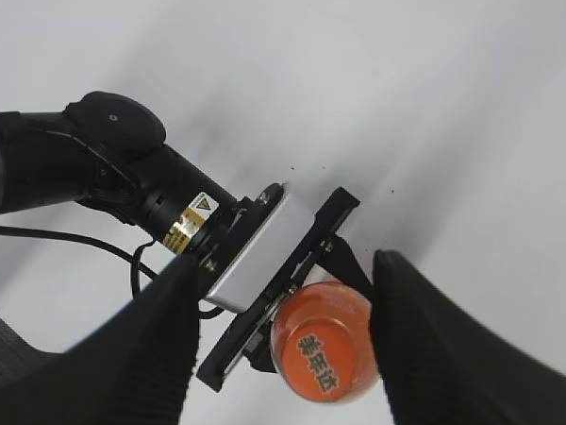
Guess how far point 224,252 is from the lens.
Roughly 24.1 centimetres from the viewpoint.
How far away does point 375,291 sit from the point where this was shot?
I'd say 11.5 centimetres.
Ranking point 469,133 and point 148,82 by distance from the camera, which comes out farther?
point 148,82
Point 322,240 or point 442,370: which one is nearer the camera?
Point 442,370, by the look of it.
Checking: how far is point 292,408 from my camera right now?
Looks like 41.4 centimetres.
